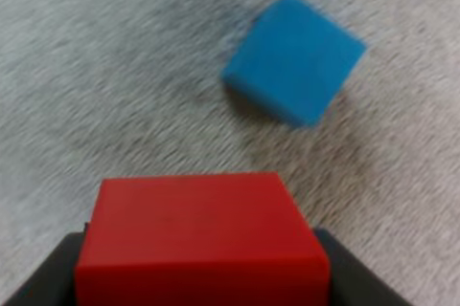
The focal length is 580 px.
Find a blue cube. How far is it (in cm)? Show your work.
Pixel: (296, 57)
Edge pixels: (250, 32), (337, 89)
Span in pixels = √((337 − 250)² + (89 − 32)²) = 104 px
True span ≈ 4.1 cm
Distance from the camera = focal length × true span / span in pixels = 580 × 4.1 / 104 = 22.9 cm
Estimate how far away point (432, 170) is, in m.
0.278
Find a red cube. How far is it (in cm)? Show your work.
Pixel: (196, 251)
Edge pixels: (82, 250), (322, 250)
Span in pixels = 322 − 82 = 240 px
True span ≈ 3.8 cm
Distance from the camera = focal length × true span / span in pixels = 580 × 3.8 / 240 = 9.2 cm
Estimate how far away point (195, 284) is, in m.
0.090
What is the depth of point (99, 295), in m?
0.091
